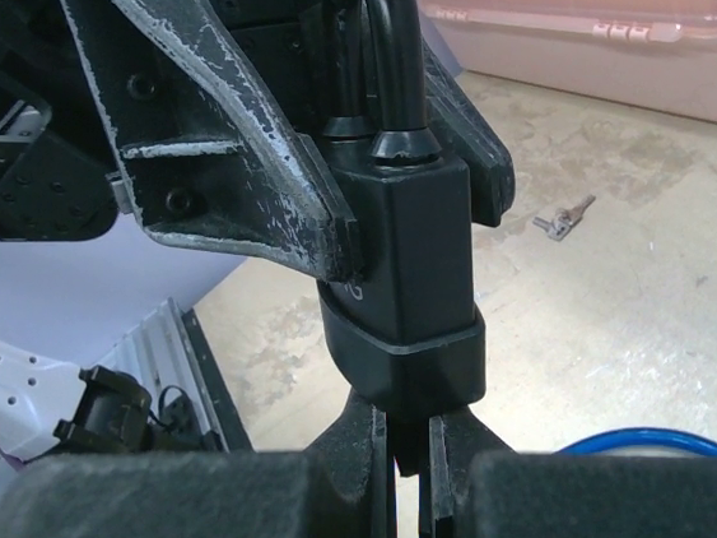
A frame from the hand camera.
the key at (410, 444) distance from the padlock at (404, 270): 4.0 centimetres
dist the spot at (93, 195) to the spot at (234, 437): 37.2 centimetres
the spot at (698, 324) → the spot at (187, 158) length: 37.4 centimetres
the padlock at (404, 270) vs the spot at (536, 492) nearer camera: the spot at (536, 492)
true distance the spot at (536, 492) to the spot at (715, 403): 38.1 centimetres
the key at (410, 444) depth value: 11.4 centimetres
